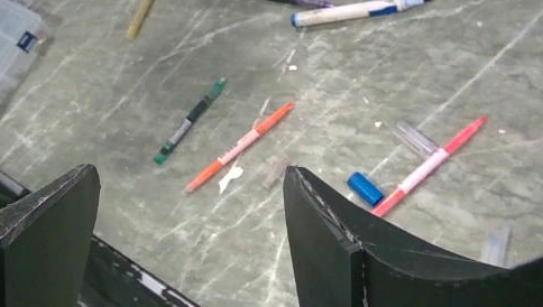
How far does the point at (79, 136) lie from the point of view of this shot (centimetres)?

The point at (79, 136) has a depth from the camera of 58.6 cm.

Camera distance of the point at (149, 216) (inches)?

The point at (149, 216) appears at a camera distance of 20.2 in.

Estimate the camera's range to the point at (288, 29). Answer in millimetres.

Along the camera's viewing axis, the point at (288, 29) is 534 mm out.

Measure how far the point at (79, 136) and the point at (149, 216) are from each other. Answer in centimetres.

Straight-line distance, the point at (79, 136) to the point at (149, 216): 16.0 cm.

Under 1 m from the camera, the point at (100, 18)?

Yes

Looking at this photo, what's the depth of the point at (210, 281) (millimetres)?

The distance between the lens and the point at (210, 281) is 466 mm.

